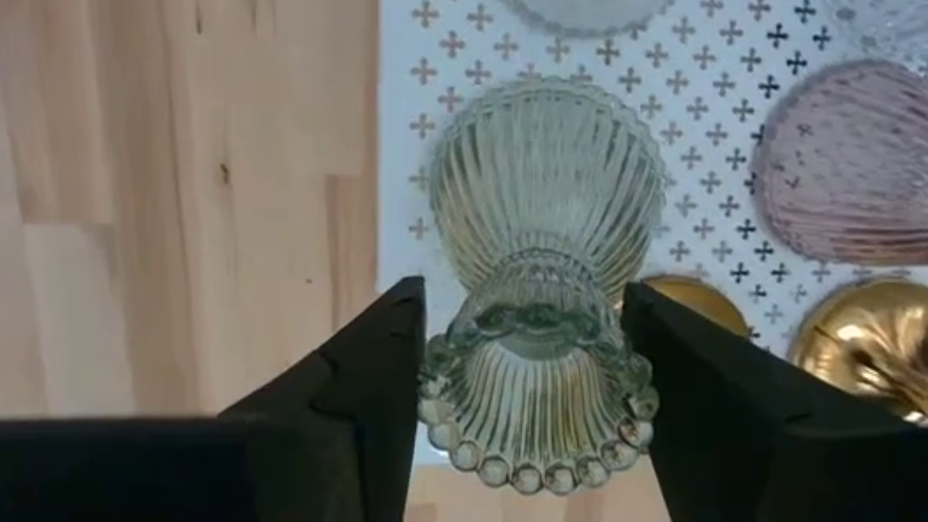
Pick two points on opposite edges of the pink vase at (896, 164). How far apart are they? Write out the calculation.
Real size ≈ 6.4 cm
Edge pixels: (893, 266), (900, 66)
Apparent size = √((900 - 893)² + (266 - 66)²) = 200 px
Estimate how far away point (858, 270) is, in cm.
20.7
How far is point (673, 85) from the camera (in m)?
0.182
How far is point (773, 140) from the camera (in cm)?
19.0
